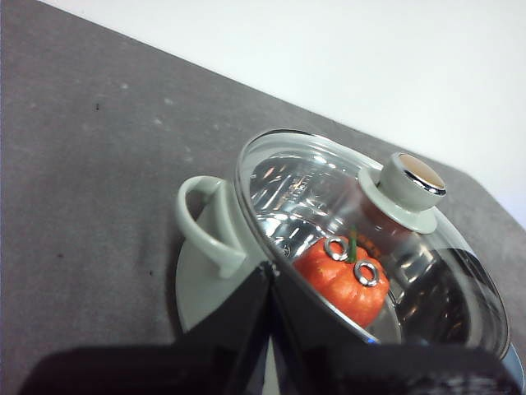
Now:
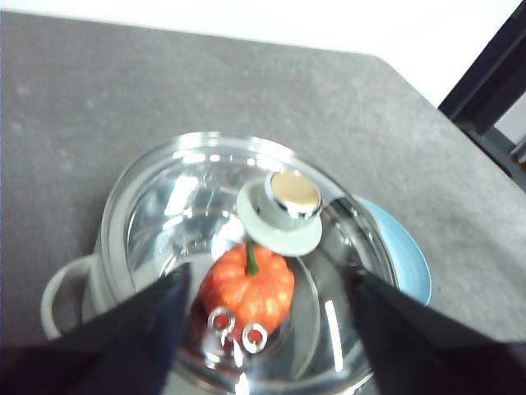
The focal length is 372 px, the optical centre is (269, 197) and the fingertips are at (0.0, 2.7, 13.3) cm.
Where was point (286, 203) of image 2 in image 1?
[413, 173]
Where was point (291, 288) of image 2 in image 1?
[385, 291]
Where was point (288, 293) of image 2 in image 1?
[382, 294]
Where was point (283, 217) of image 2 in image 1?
[408, 183]
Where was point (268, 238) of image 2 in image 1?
[386, 206]
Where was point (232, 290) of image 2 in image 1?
[328, 265]
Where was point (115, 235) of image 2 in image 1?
[245, 172]
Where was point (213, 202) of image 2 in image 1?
[311, 218]
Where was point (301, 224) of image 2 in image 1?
[421, 200]
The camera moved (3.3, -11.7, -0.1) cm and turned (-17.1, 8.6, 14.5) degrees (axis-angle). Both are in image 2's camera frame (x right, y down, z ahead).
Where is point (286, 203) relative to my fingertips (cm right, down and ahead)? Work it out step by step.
Same point in image 1: (413, 173)
Lens distortion: small
With the camera's turn undone = (413, 173) rotated by (17.1, -8.6, -14.5) degrees = (336, 30)
Shift in y = 30 - 203 = -173 px
Pixels from centre = 30 - 197 = -167 px
Depth = (focal length × move down - pixels from centre × move ahead) / shift = (372 × (-11.7) - (-167) × (-0.1)) / (-173) = (-4352.4 - 16.7) / (-173) = -4369.1 / (-173) = 25.3 cm
Right of the camera = (x - centre x) × depth / focal length = (286 - 269) × 25.3 / 372 = 1.2 cm
Down from the camera = (y - centre y) × depth / focal length = (203 - 197) × 25.3 / 372 = 0.4 cm
Offset = (right, down, depth) - fingertips = (1.2, 0.4, 25.3) - (0.0, 2.7, 13.3) = (1.2, -2.3, 12.0) cm
Between the fingers? no
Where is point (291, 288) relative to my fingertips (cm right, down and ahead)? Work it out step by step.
Same point in image 1: (385, 291)
Lens distortion: small
With the camera's turn undone = (385, 291) rotated by (17.1, -8.6, -14.5) degrees = (330, 154)
Shift in y = 154 - 288 = -134 px
Pixels from centre = 154 - 197 = -43 px
Depth = (focal length × move down - pixels from centre × move ahead) / shift = (372 × (-11.7) - (-43) × (-0.1)) / (-134) = (-4352.4 - 4.3) / (-134) = -4356.7 / (-134) = 32.5 cm
Right of the camera = (x - centre x) × depth / focal length = (291 - 269) × 32.5 / 372 = 1.9 cm
Down from the camera = (y - centre y) × depth / focal length = (288 - 197) × 32.5 / 372 = 8.0 cm
Offset = (right, down, depth) - fingertips = (1.9, 8.0, 32.5) - (0.0, 2.7, 13.3) = (1.9, 5.3, 19.2) cm
Between the fingers? no
